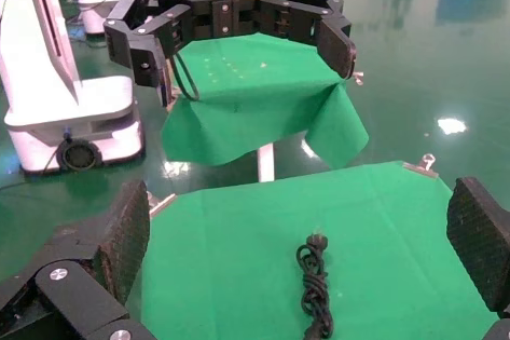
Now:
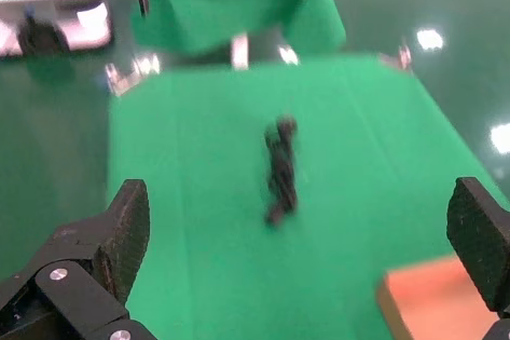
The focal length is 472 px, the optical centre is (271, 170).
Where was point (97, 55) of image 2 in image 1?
[129, 167]
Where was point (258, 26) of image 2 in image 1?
[283, 133]
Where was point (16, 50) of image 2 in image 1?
[54, 166]
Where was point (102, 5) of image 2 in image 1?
[135, 122]
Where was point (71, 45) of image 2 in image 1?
[105, 160]
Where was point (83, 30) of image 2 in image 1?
[116, 144]
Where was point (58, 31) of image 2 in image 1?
[94, 148]
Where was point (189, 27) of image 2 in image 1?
[216, 139]
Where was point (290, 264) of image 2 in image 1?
out of view
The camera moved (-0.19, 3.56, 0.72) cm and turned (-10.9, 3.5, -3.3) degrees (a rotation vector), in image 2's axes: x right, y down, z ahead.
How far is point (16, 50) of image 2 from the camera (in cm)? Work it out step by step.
In image 1: (54, 166)
Lens distortion: small
Without the rotation = (54, 166) rotated by (10.9, -3.5, 3.3) degrees = (16, 59)
Shift in y = 59 − 50 = 9 px, too small to triangulate
Depth by eye ≈ 159.9 cm
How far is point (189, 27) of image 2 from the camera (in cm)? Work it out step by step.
In image 1: (216, 139)
Lens distortion: small
Without the rotation = (216, 139) rotated by (10.9, -3.5, 3.3) degrees = (189, 42)
Shift in y = 42 − 27 = 15 px
Pixels from centre = 42 − 170 = -128 px
Depth = (focal length × move down − pixels from centre × move ahead) ÷ shift = (472 × 3.56 − (-128) × 0.72) ÷ 15 = (1680.32 − (-92.16)) ÷ 15 = 1772.48 ÷ 15 = 118.2 cm
